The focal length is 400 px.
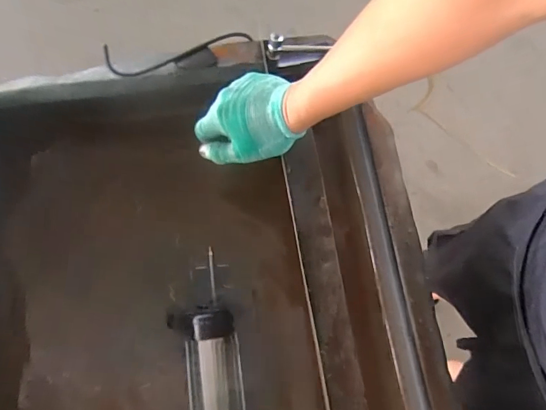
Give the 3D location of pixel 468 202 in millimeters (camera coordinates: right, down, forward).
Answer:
(631, -7, 1289)

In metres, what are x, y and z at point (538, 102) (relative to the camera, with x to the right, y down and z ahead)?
(0.645, -0.249, 0.971)

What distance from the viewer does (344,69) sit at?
14.38 inches

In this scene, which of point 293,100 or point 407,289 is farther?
point 407,289

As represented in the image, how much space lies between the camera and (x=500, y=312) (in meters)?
0.517

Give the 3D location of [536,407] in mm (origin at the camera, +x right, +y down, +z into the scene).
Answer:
(303, 232, 459)

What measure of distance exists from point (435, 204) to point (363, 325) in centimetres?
80.3

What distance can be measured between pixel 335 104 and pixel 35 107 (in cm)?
43.8

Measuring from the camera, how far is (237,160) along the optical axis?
47.2cm

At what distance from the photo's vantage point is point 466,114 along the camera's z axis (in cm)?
102.1

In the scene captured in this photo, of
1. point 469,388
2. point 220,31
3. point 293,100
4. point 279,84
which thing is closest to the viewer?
point 293,100

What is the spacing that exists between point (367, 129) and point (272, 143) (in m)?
0.147

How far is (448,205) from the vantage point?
1.303m

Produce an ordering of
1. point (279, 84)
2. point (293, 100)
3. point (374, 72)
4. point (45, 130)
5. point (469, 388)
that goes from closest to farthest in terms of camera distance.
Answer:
1. point (374, 72)
2. point (293, 100)
3. point (279, 84)
4. point (469, 388)
5. point (45, 130)

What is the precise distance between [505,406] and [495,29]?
45.6 cm

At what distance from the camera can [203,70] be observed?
548 millimetres

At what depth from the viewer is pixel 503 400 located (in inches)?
19.85

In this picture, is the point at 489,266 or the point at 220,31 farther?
the point at 220,31

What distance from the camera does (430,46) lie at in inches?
12.53

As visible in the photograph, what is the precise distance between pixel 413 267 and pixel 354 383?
0.500 feet

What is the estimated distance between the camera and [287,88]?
0.450 metres

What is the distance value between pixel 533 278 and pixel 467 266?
0.147 metres

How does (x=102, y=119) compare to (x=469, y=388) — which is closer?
(x=469, y=388)
